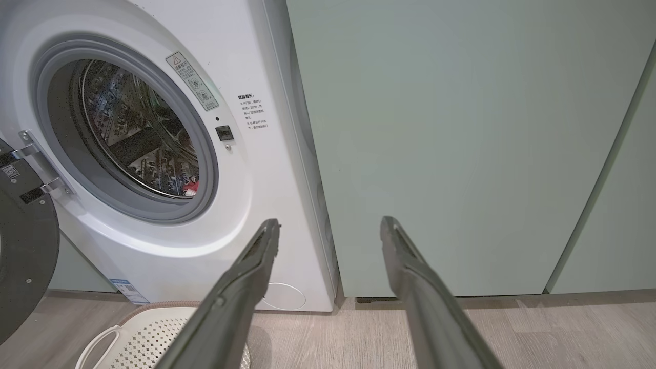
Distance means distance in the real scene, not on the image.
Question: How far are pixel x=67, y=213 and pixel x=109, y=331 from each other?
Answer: 0.264m

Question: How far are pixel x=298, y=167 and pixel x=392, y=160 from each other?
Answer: 0.144m

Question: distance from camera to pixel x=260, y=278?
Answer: 0.080m

